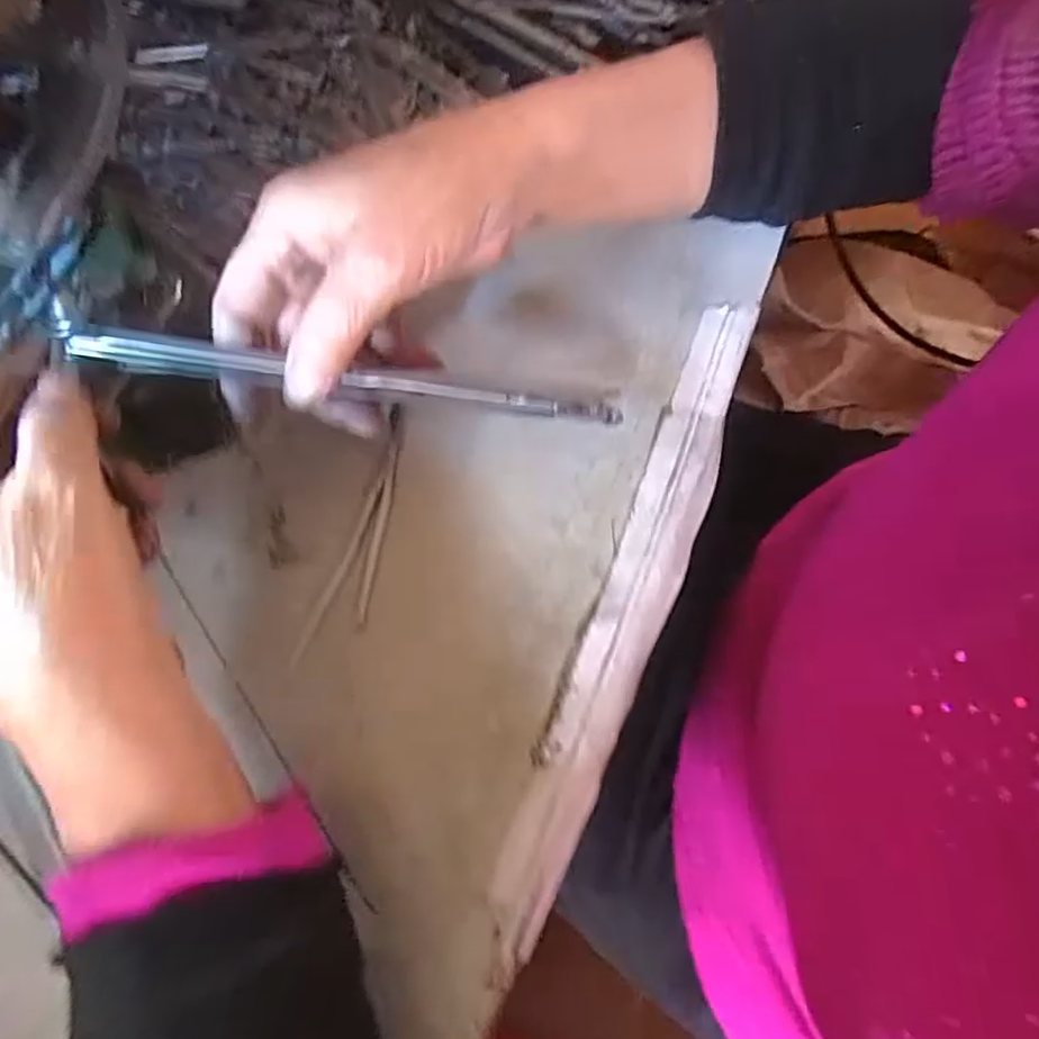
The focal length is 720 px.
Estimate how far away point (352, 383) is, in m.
0.254
